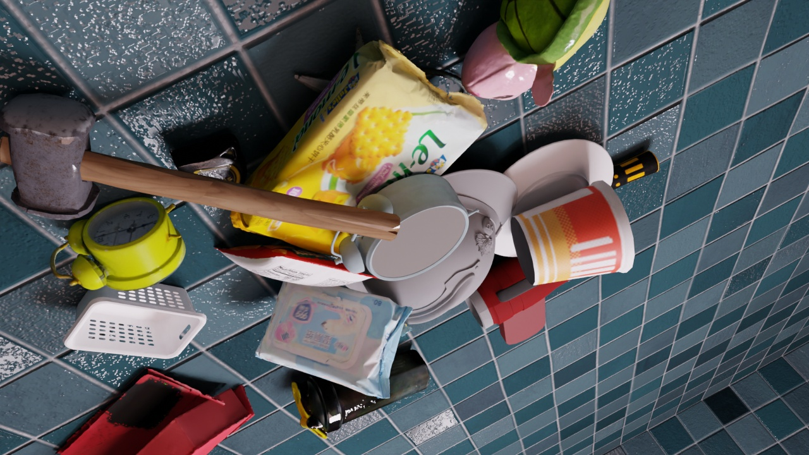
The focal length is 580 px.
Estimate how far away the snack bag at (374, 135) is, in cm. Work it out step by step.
Edges: (401, 52), (243, 231)
True size across the line of sight ~ 23.8 cm
Size in the image = sqrt((401 - 243)**2 + (231 - 52)**2) = 239 px
Distance = focal length * true size / size in the image = 580 * 23.8 / 239 = 57.8 cm
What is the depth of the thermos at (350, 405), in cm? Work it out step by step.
Edges: (298, 411), (430, 375)
True size across the line of sight ~ 22.6 cm
Size in the image = sqrt((430 - 298)**2 + (411 - 375)**2) = 137 px
Distance = focal length * true size / size in the image = 580 * 22.6 / 137 = 95.7 cm
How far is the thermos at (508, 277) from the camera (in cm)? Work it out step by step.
Edges: (485, 327), (564, 281)
True size across the line of sight ~ 14.2 cm
Size in the image = sqrt((564 - 485)**2 + (327 - 281)**2) = 91 px
Distance = focal length * true size / size in the image = 580 * 14.2 / 91 = 90.5 cm
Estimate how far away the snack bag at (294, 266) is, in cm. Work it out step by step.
Edges: (216, 247), (369, 279)
True size across the line of sight ~ 17.5 cm
Size in the image = sqrt((369 - 216)**2 + (279 - 247)**2) = 156 px
Distance = focal length * true size / size in the image = 580 * 17.5 / 156 = 65.1 cm
